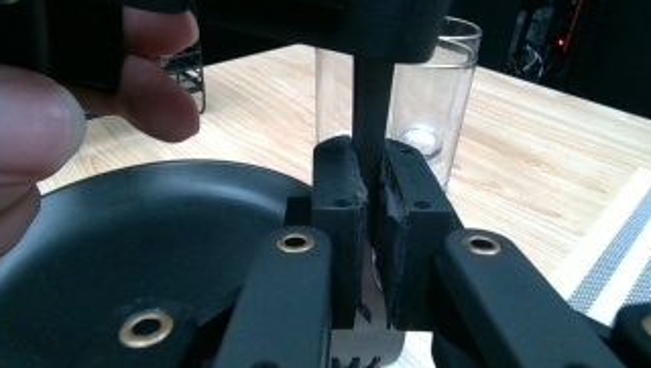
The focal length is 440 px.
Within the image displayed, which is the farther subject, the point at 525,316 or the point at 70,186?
the point at 70,186

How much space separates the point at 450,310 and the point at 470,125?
389mm

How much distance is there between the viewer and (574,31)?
1.761 metres

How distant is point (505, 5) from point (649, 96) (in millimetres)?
588

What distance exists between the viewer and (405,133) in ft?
0.925

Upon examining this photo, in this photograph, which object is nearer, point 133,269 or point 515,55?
point 133,269

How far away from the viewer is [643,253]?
0.286 m

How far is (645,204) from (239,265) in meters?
0.303

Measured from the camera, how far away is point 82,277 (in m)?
0.232

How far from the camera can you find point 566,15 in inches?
69.03

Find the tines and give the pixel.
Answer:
(365,348)

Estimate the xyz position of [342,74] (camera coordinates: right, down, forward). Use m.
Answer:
(0.012, -0.077, 0.304)

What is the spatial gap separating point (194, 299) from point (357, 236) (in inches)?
6.61

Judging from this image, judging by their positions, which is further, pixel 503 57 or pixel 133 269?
pixel 503 57

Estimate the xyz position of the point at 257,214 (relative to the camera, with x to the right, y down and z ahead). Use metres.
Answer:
(-0.042, 0.019, 0.276)

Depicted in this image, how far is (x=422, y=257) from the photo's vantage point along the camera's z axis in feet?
0.263

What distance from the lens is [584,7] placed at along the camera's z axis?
67.16 inches

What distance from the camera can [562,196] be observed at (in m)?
0.336
